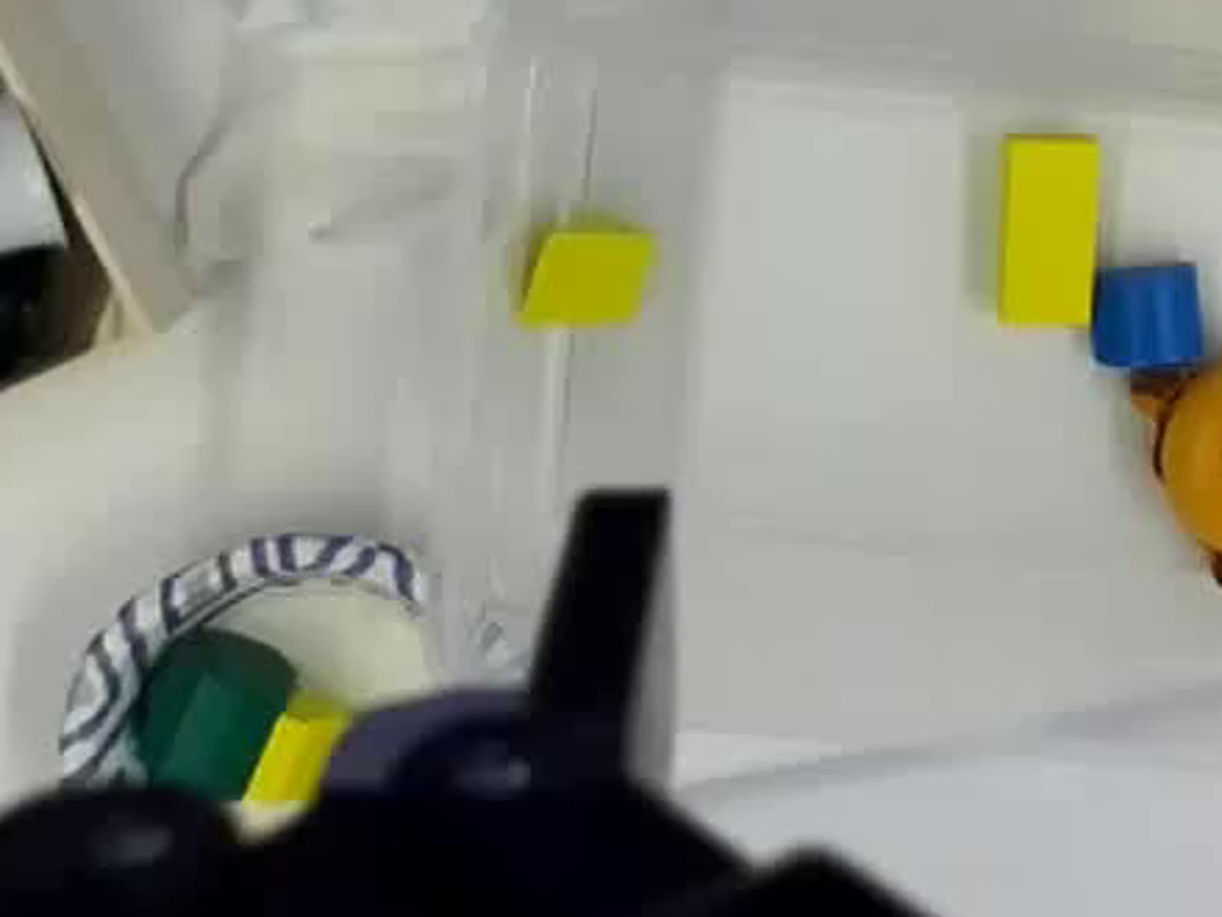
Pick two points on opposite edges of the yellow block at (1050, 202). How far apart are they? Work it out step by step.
Physical size ≈ 6.0 cm
Opposite edges: (1045, 325), (1053, 133)
Apparent size = sqrt((1053 - 1045)^2 + (325 - 133)^2) = 192 px
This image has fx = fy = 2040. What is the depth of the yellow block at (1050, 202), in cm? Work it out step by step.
Distance from the camera = focal length * physical size / apparent size = 2040 * 6.0 / 192 = 63.8 cm
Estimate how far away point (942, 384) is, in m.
0.67
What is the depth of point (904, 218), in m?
0.65
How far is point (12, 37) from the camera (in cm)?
56.1
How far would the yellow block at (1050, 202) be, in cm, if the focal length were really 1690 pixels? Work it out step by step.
Distance from the camera = focal length * physical size / apparent size = 1690 * 6.0 / 192 = 52.8 cm
